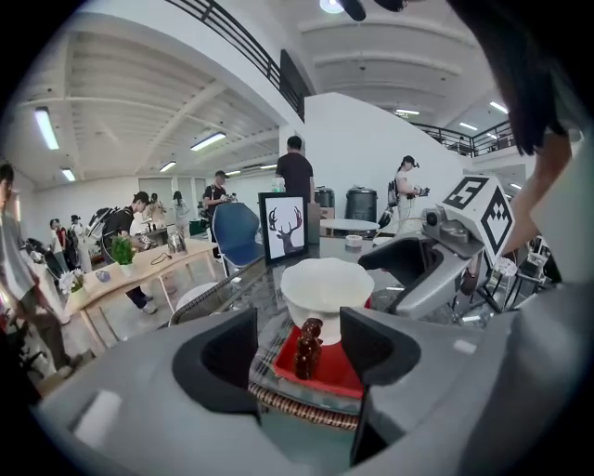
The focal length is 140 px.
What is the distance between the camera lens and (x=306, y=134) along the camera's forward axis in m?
2.781

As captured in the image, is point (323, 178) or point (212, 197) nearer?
point (212, 197)

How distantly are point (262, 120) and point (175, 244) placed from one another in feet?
9.412

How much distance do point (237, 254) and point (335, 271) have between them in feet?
3.334

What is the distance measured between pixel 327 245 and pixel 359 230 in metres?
0.363

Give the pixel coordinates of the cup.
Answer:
(328, 286)

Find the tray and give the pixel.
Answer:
(339,374)

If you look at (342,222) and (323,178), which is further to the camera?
(323,178)

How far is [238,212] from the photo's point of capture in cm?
120.3

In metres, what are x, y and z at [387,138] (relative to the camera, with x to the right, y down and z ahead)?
(1.834, -2.080, 2.251)

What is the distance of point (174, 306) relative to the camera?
127.9cm

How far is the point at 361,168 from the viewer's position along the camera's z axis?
260.8 centimetres

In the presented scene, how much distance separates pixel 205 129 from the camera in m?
2.229

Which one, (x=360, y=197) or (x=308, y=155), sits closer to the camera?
(x=360, y=197)

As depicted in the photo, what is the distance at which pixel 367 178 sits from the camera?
261.7 cm

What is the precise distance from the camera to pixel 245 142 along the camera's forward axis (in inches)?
121.09

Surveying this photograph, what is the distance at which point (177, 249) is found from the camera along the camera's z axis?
0.937 metres

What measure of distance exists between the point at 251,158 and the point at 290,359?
18.181ft

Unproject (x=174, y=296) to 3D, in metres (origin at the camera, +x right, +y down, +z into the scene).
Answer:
(-1.672, 0.767, 1.453)
